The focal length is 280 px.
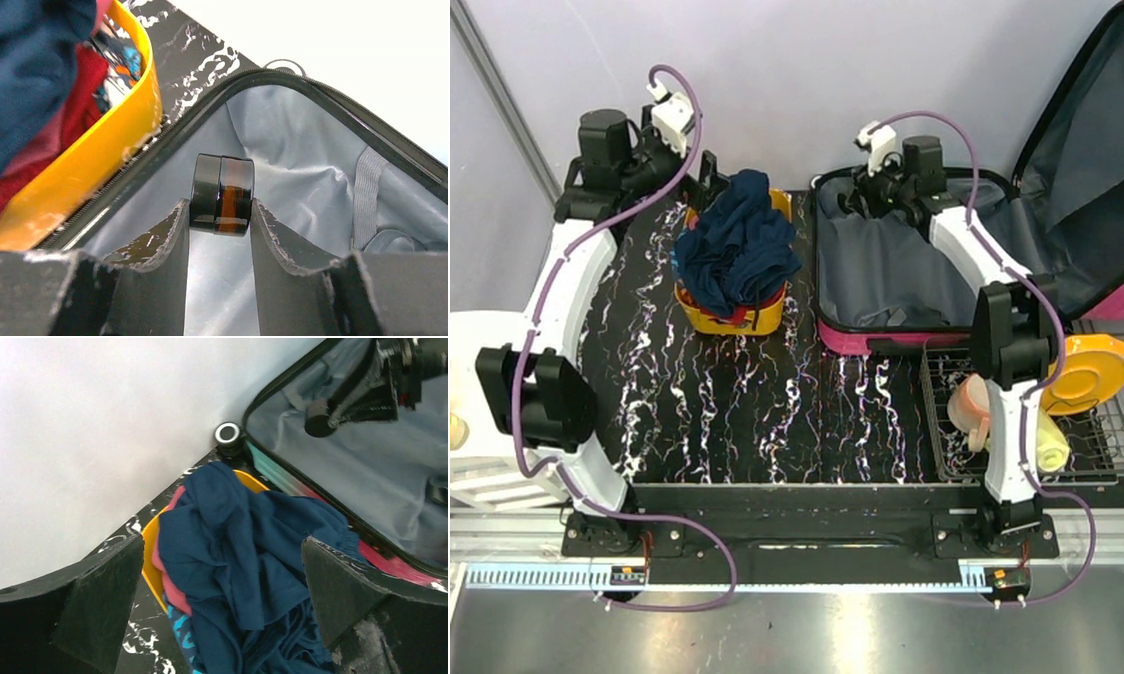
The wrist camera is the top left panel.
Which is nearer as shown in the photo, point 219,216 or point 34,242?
point 219,216

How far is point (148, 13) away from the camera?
1.307 feet

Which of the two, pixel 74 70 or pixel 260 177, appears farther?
pixel 260 177

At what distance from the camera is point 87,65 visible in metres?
0.24

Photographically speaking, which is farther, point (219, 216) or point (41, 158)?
point (41, 158)

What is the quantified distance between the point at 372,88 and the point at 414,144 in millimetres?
177

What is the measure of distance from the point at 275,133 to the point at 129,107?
146mm

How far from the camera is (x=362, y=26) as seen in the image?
390 mm

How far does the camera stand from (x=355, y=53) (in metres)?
0.38

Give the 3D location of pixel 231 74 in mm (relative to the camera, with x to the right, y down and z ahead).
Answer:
(7, -132, 373)

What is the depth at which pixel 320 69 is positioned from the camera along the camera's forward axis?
0.37 meters

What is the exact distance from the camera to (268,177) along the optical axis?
32.1cm

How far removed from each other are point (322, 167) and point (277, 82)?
111mm

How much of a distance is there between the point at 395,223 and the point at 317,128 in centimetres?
13.1

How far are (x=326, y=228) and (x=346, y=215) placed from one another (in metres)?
0.03

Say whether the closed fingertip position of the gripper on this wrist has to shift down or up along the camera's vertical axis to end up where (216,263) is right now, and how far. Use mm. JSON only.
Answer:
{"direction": "down", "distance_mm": 77}

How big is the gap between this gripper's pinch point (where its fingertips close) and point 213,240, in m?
0.16

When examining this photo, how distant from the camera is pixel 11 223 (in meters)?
0.23

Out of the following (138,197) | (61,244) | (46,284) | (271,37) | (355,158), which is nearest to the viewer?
(46,284)

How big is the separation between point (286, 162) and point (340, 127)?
7.9cm

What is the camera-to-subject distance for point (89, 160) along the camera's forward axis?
0.820 feet

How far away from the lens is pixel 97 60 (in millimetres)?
245

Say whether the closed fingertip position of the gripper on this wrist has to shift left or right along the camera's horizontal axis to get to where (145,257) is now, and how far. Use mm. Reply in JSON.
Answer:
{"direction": "left", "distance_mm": 19}

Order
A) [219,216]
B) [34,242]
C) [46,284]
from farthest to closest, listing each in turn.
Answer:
[34,242] → [219,216] → [46,284]

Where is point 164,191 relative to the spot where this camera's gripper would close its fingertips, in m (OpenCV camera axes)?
(-0.055, -0.001, 0.099)

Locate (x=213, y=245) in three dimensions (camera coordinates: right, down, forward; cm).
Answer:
(-1.5, 8.0, 29.4)

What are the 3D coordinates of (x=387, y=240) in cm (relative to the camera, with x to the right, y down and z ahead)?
(17.1, 7.4, 29.0)
